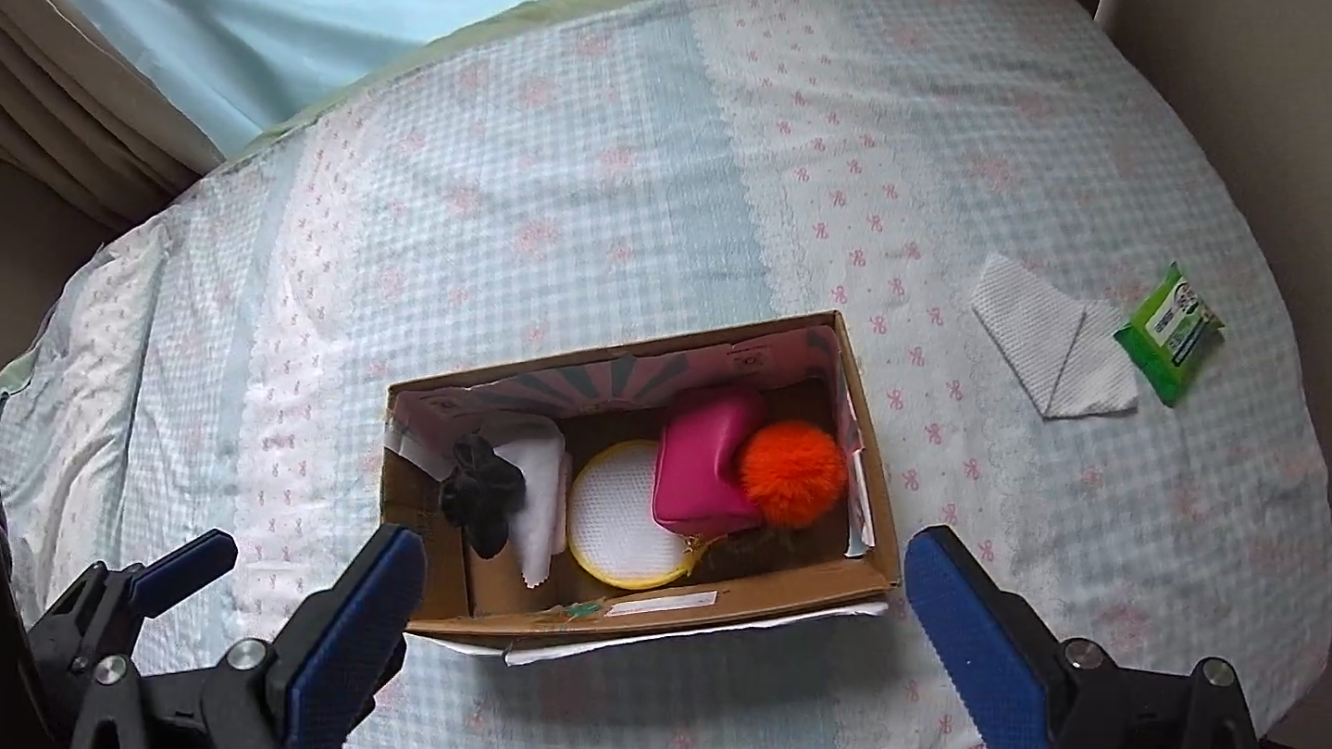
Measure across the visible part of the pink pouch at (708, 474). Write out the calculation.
Actual size: about 9.9 cm
Endpoints: (705, 537), (713, 387)
Size in the image = sqrt((713 - 705)^2 + (537 - 387)^2) = 150 px
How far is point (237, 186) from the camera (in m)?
0.716
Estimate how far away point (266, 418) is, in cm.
53.4
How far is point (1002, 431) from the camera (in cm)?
36.8
